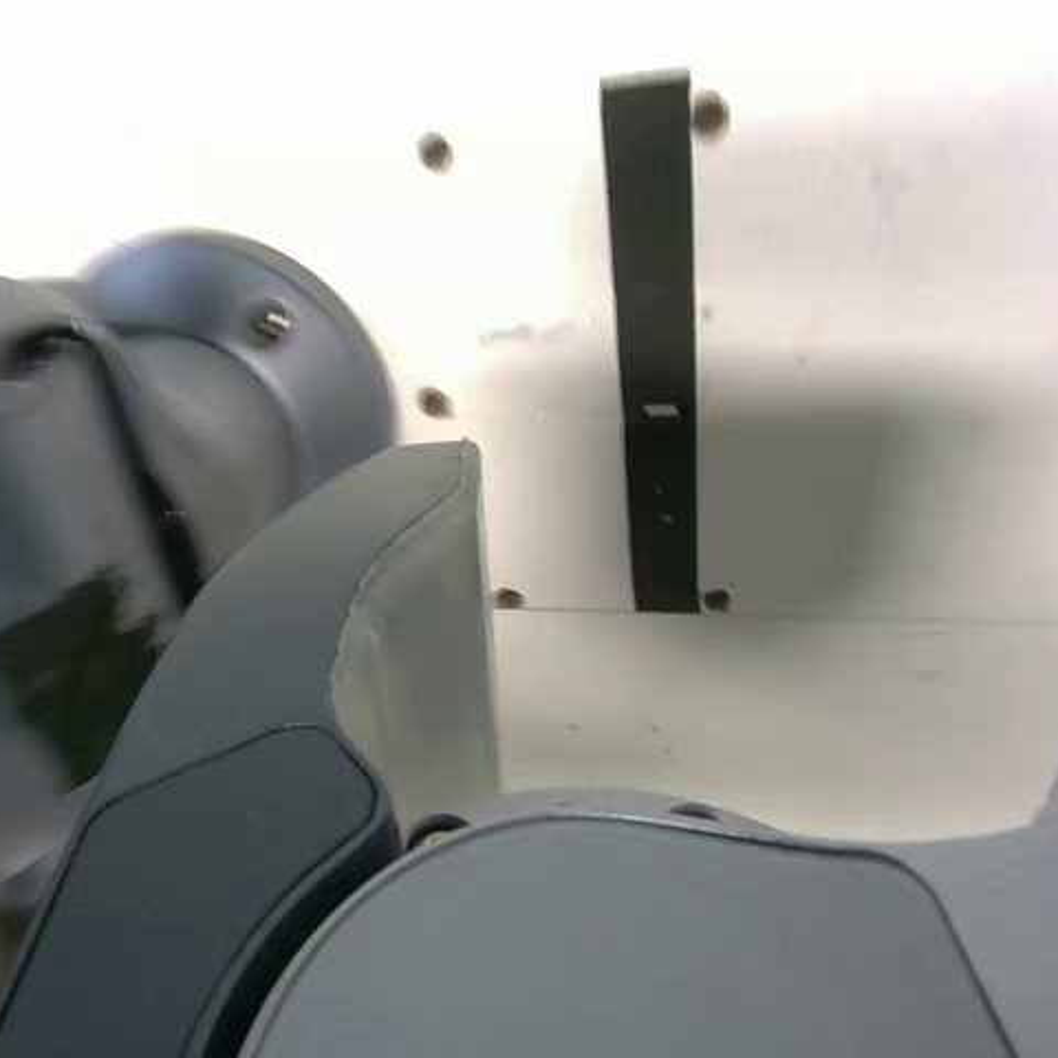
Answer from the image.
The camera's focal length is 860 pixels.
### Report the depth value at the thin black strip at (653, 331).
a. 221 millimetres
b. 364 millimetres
a. 221 millimetres

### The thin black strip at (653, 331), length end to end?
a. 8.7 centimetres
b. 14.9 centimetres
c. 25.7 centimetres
b. 14.9 centimetres

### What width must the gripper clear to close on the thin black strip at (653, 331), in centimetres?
2.0 centimetres.

